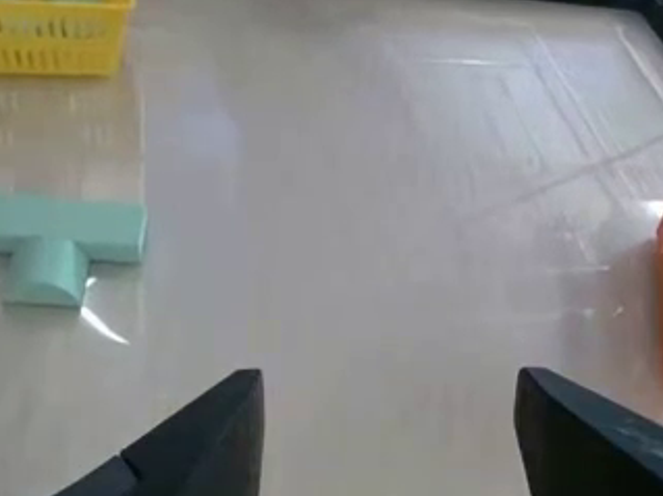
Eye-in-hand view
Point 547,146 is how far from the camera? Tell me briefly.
Estimated at 48.4 centimeters.
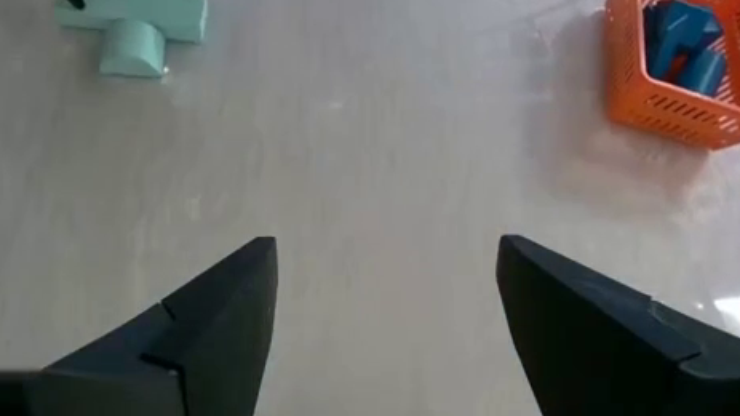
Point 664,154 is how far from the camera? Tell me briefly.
Estimated at 37.8 centimeters.
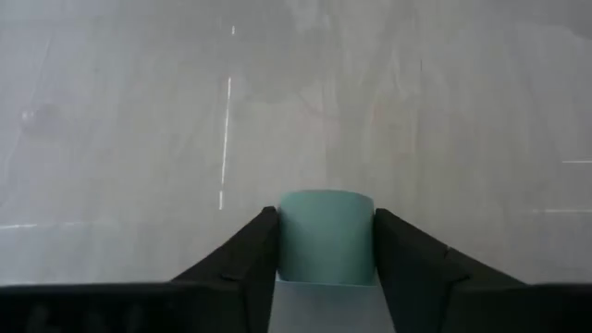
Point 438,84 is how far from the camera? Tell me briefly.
Estimated at 12.2 centimeters.
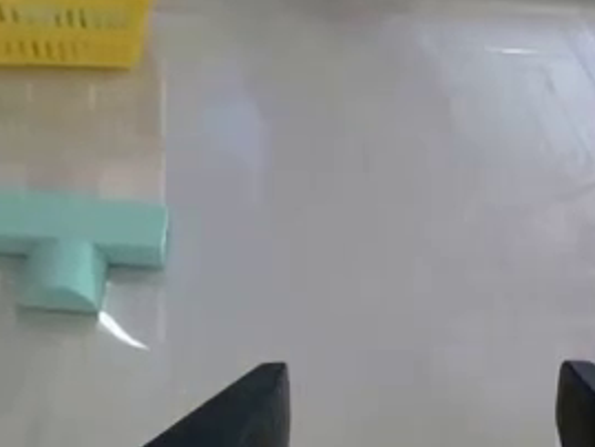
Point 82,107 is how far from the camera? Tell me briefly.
Estimated at 43.3 centimeters.
